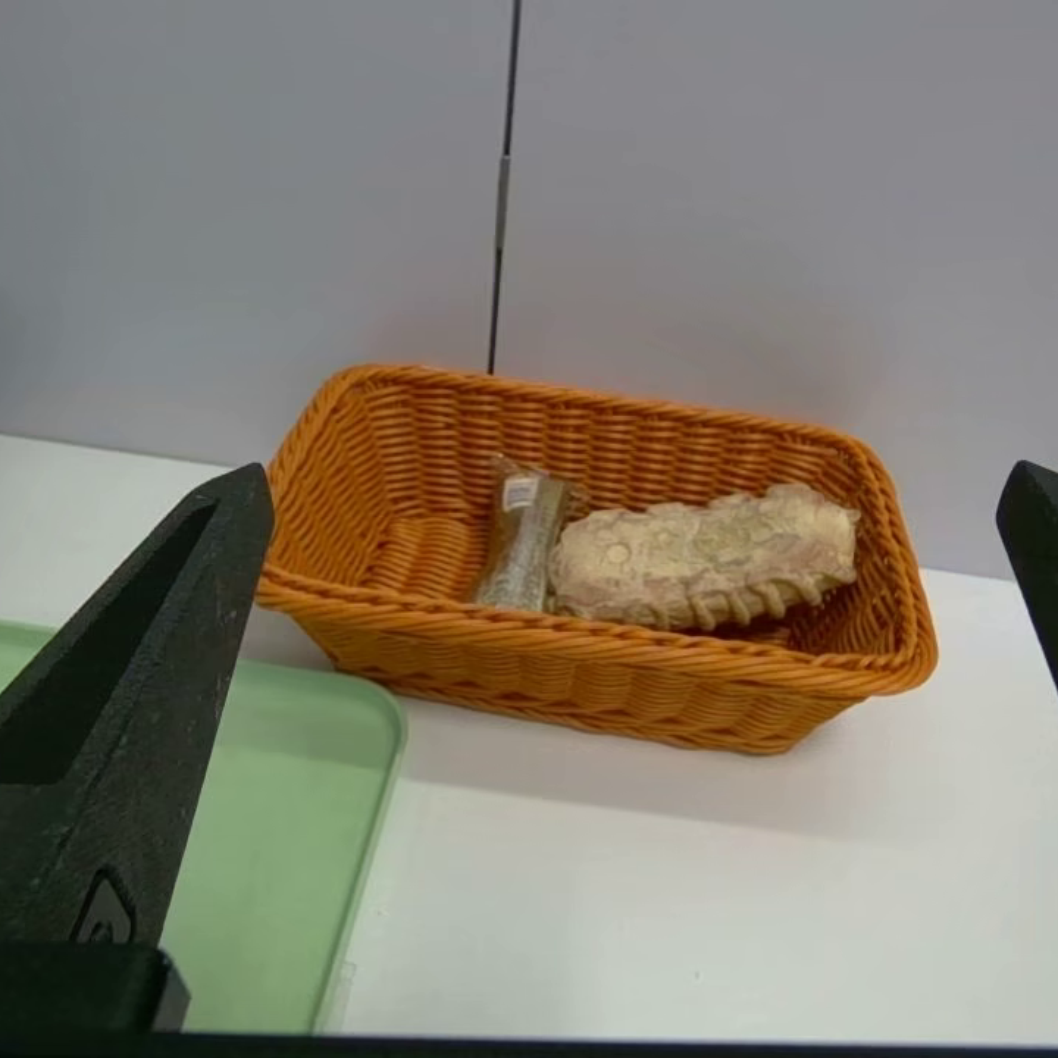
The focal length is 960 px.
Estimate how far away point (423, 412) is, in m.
0.523
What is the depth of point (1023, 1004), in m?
0.363
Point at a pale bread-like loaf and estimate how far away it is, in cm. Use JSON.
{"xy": [663, 567], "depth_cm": 45.7}
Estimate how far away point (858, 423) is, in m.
0.521
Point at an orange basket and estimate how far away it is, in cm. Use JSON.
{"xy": [382, 479], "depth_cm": 52.9}
